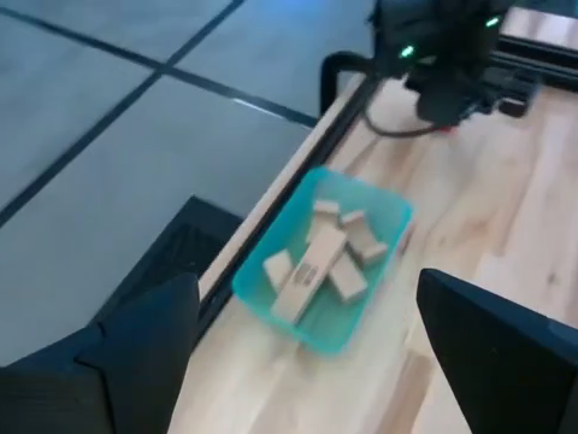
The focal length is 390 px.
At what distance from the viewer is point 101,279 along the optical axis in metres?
1.415

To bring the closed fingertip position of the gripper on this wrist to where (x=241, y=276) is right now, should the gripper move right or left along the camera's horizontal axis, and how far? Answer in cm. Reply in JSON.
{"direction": "left", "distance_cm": 5.5}

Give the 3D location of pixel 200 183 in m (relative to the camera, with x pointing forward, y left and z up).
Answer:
(1.636, 0.376, 0.140)

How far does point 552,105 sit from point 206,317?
577 mm

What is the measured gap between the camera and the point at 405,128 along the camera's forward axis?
1.921 feet

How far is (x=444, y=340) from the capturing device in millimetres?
94

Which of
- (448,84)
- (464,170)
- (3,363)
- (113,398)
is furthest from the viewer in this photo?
(3,363)

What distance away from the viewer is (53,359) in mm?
59

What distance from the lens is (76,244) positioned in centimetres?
151.1

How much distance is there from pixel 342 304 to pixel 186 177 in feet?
4.461

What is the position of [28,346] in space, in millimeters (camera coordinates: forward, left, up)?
(1289, 901, -447)

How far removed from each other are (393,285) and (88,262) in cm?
134.9

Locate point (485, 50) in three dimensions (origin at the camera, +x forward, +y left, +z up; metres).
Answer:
(0.414, -0.204, 0.174)

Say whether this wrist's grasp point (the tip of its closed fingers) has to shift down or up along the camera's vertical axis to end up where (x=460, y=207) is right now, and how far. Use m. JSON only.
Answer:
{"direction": "up", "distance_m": 0.032}

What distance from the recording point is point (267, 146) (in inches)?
68.19

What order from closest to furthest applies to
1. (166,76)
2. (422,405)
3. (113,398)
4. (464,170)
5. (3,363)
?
(113,398)
(422,405)
(464,170)
(3,363)
(166,76)

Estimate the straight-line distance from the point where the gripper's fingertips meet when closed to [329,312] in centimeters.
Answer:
33.6

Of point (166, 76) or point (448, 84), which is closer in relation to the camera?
point (448, 84)

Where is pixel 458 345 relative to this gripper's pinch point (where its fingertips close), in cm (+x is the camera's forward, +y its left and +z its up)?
(-2.1, -3.3, -0.8)

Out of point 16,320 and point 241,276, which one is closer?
point 241,276

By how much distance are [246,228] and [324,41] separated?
192.1 centimetres

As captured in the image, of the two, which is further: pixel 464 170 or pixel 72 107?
pixel 72 107

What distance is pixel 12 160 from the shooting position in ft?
5.892

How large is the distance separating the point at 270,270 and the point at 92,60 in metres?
2.325

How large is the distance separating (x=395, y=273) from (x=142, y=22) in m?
2.593

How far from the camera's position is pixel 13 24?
249.3cm

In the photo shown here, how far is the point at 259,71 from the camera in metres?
2.037
